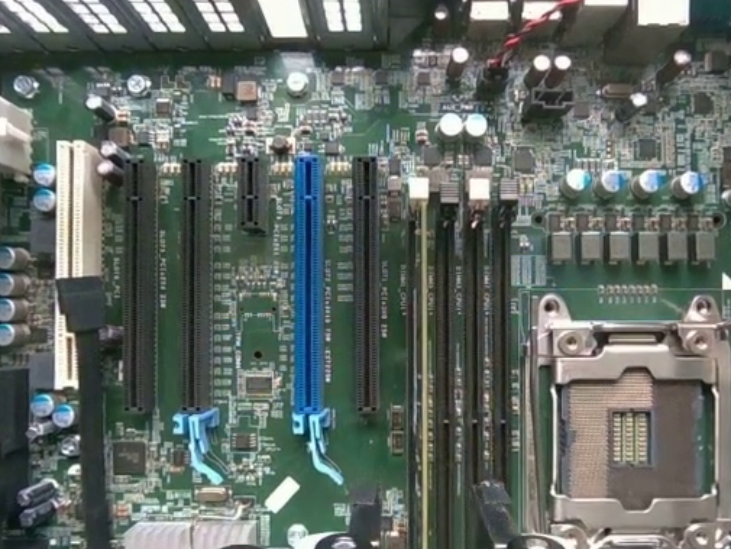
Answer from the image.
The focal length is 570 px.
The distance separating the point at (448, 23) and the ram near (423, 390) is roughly 13cm.
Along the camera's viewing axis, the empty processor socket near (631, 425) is 20cm out.
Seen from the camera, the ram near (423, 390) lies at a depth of 20cm.
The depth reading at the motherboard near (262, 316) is 21cm.
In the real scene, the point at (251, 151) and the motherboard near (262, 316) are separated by 6cm, point to point.
